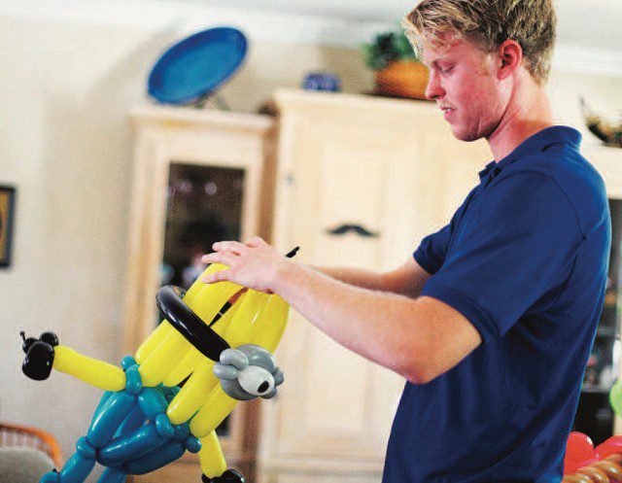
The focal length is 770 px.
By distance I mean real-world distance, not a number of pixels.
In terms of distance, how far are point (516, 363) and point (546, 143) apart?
286mm

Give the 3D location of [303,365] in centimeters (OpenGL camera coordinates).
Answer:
(-3, -50, -308)

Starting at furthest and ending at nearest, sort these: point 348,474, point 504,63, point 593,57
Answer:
point 593,57 → point 348,474 → point 504,63

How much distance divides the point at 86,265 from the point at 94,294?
0.46 ft

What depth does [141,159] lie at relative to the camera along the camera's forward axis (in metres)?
3.20

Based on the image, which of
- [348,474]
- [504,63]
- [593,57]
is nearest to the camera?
[504,63]

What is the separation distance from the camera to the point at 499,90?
3.39 feet

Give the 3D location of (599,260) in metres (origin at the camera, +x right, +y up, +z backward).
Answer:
(0.36, -0.02, -0.96)

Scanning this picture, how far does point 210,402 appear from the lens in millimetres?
1137

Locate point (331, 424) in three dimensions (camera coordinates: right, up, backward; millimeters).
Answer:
(85, -741, -3117)

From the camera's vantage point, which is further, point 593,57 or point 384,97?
point 593,57

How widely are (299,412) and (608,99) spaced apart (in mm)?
2353

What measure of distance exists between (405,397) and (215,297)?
0.31m

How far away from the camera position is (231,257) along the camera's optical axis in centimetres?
103

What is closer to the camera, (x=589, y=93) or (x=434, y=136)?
(x=434, y=136)

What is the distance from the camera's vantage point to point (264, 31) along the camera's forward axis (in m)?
3.68

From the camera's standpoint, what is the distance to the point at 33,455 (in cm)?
232

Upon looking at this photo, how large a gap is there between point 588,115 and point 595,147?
0.57 ft

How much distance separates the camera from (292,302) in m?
0.93

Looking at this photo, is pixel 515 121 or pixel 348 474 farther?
pixel 348 474

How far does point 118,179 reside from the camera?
3594 millimetres

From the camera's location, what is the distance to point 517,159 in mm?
1002

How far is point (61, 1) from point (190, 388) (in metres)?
2.90
